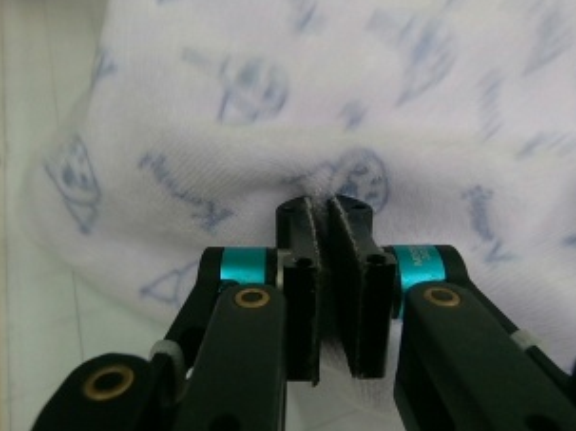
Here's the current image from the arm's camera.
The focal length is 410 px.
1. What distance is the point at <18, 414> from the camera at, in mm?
120 millimeters
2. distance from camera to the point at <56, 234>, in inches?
5.8 inches
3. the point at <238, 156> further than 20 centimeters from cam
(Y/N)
N
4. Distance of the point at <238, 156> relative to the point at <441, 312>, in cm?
7.0 centimeters
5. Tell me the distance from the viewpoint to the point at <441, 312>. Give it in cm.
6.7 centimeters
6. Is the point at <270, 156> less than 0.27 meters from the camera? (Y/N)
Y
